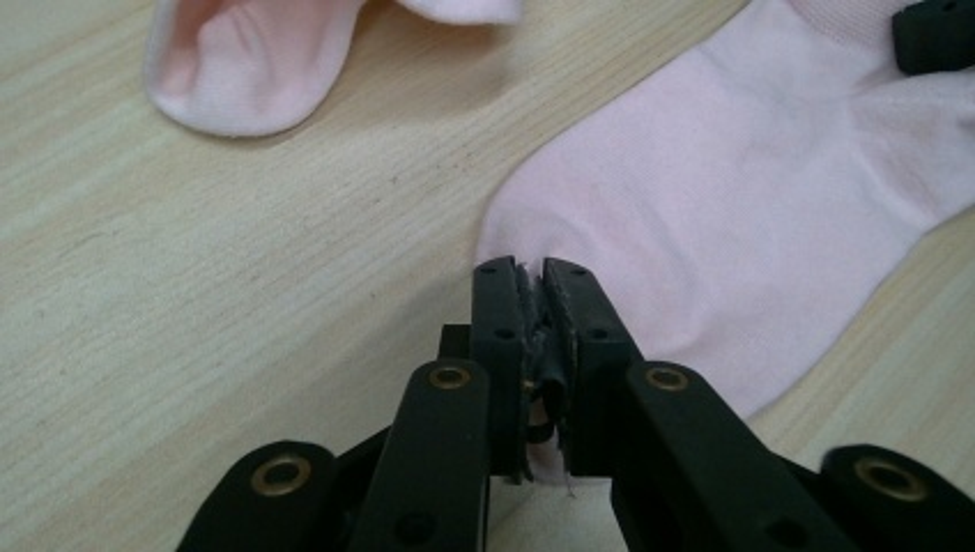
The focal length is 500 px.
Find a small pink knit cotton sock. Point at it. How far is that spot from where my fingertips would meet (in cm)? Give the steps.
Where the fingertips would meet: at (530, 309), depth ≈ 11.4 cm
Small pink knit cotton sock: at (746, 189), depth ≈ 13.2 cm
Forward = object depth − fingertip depth = 13.2 − 11.4 = 1.8 cm
Right of the fingertips ≈ 5.9 cm
Down from the fingertips ≈ -3.1 cm
Total distance = √(forward² + right² + down²) = √(1.8² + 5.9² + (-3.1)²) = 6.9 cm
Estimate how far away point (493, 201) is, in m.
0.123
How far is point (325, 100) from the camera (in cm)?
12.4
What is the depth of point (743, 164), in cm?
13.5
